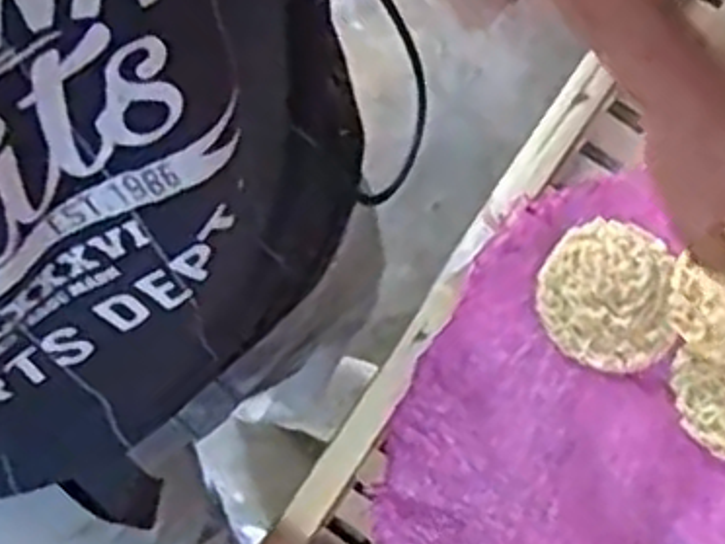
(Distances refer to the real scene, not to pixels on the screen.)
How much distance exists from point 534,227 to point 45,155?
0.360 meters

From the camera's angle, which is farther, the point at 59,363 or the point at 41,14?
the point at 59,363

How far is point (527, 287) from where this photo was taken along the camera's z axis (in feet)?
2.022

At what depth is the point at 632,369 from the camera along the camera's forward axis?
60.0 cm

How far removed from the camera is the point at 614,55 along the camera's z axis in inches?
19.63

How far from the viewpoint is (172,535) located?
834 millimetres

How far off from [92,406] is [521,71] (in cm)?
103.9

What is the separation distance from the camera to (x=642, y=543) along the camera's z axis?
0.584 meters

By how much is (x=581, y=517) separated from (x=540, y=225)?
16.0 cm

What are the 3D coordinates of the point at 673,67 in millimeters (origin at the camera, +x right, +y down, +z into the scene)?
(135, -89, 493)

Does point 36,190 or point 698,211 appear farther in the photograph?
point 698,211

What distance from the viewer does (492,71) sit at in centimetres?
139.4

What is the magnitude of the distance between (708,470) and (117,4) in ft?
1.402

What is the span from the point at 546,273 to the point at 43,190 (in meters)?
0.350

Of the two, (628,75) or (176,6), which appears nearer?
(176,6)

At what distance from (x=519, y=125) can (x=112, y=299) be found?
1.037 meters

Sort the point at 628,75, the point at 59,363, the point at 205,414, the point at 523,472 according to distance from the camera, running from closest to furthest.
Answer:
the point at 59,363 < the point at 628,75 < the point at 523,472 < the point at 205,414

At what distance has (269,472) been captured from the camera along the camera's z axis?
4.425 ft

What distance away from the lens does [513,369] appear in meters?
0.607

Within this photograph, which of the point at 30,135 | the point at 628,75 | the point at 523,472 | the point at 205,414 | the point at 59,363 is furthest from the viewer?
the point at 205,414

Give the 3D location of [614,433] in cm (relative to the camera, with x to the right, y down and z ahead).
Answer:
(13.4, 8.6, 59.7)

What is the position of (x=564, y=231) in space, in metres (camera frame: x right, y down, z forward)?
(0.111, -0.022, 0.621)

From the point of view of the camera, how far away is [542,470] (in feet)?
1.953
